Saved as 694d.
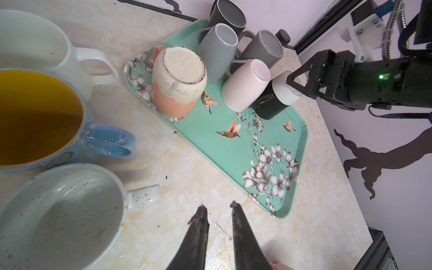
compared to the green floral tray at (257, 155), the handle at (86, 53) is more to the left in this shot.
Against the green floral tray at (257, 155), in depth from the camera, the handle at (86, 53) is closer.
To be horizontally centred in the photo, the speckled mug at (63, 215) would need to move right.
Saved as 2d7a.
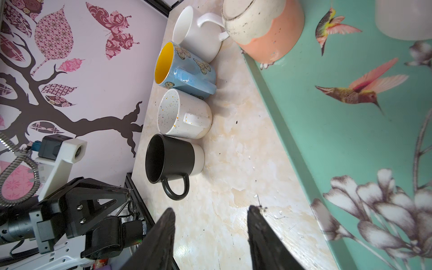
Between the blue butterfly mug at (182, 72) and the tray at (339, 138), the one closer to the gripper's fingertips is the tray.
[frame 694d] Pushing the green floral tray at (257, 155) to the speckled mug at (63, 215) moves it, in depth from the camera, closer
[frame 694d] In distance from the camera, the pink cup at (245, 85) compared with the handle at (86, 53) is farther.
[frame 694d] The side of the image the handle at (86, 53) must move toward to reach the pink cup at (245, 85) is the right.
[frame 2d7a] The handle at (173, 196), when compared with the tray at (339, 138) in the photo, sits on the left.
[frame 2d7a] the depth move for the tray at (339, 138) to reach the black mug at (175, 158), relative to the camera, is farther
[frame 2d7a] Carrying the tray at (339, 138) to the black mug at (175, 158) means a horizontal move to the left in the frame.
